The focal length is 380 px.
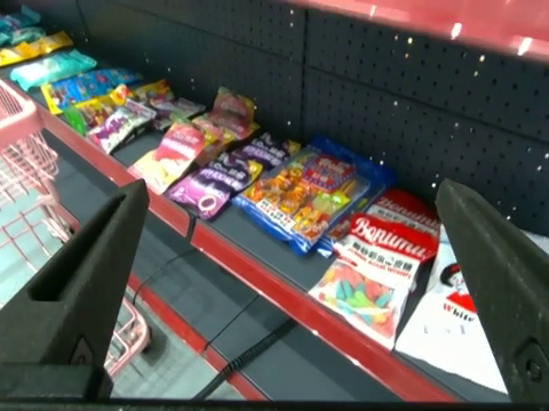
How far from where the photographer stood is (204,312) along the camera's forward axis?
972mm

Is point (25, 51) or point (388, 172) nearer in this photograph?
point (388, 172)

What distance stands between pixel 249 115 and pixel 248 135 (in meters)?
0.07

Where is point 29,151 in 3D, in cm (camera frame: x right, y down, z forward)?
(-34.5, -7.6, 52.2)

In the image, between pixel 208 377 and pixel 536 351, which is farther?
pixel 208 377

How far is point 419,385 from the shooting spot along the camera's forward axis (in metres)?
0.46

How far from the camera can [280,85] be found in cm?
74.9

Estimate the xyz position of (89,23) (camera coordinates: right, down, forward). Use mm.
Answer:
(-549, -543, 1110)

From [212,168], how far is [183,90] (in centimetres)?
37.2

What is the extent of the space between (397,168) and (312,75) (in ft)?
0.74

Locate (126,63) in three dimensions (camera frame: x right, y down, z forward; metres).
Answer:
(-0.433, -0.418, 1.099)

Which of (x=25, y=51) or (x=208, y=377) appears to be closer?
(x=208, y=377)

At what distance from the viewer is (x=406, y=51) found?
55.3 centimetres

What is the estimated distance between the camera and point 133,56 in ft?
3.46

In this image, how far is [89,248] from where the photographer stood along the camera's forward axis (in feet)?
0.31

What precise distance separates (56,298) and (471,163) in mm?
619

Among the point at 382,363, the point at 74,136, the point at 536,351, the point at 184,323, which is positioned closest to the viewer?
the point at 536,351

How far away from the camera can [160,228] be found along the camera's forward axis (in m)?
1.16

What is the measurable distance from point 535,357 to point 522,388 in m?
0.01

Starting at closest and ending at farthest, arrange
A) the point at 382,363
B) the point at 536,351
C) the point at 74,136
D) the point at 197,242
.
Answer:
the point at 536,351 → the point at 382,363 → the point at 197,242 → the point at 74,136

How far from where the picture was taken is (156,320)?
1.06 m

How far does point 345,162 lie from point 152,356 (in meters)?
0.73

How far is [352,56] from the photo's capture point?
2.006 feet
